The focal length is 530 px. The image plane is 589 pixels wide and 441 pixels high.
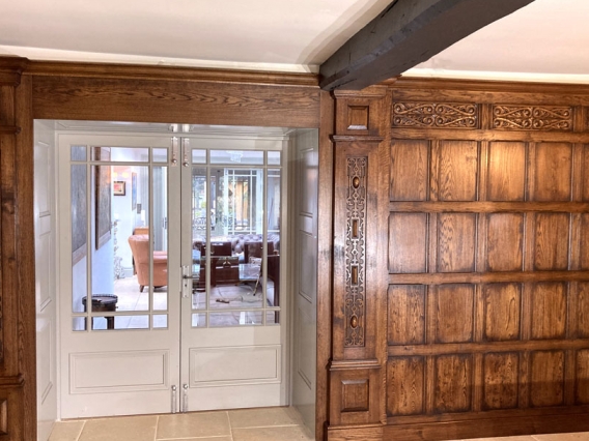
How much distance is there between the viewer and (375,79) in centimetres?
291

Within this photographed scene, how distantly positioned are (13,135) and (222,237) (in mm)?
1616

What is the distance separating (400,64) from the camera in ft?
8.39

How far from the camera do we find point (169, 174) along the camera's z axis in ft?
12.8

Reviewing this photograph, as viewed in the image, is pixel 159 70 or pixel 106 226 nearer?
pixel 159 70

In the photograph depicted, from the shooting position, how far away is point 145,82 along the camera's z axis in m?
3.18

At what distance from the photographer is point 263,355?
13.5 feet

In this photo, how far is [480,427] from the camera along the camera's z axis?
12.2 ft

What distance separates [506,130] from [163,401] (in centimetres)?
315

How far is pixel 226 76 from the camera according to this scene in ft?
10.6

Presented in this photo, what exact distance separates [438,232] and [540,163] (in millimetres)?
888

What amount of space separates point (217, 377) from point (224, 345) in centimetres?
25

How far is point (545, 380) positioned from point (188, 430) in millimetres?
2554

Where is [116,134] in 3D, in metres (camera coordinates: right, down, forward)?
(-1.28, -0.62, 3.77)

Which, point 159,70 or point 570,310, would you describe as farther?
point 570,310

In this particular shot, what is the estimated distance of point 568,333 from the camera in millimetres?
3814

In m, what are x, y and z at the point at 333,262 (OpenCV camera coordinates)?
(0.25, 0.27, 3.42)

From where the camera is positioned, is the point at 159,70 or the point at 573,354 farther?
the point at 573,354

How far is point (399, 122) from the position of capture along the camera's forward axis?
11.5 feet

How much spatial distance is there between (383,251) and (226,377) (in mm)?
1603

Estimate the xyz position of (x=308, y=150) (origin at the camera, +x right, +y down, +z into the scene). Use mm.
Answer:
(97, -486, 3670)
